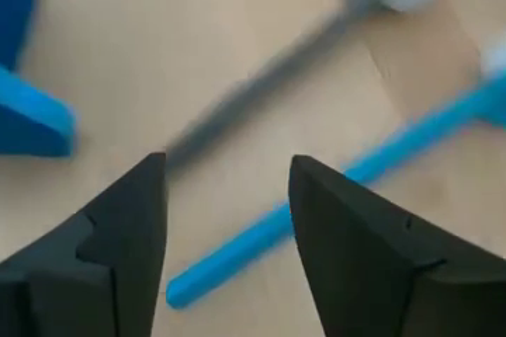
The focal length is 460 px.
Q: Which way should the end effector shift to line up with the blue brush at pixel <399, 156>, left or right?
A: right
Q: fingertips to the grey brush at pixel <301, 51>, full move in tool frame pls
(Unit: centimetres) Number only. Positive means right and down and forward.
A: (4.4, -0.3, 11.7)
Q: Could you estimate how far the blue brush at pixel <399, 156> is from the camera, in centimetres? Number only.
A: 19.1
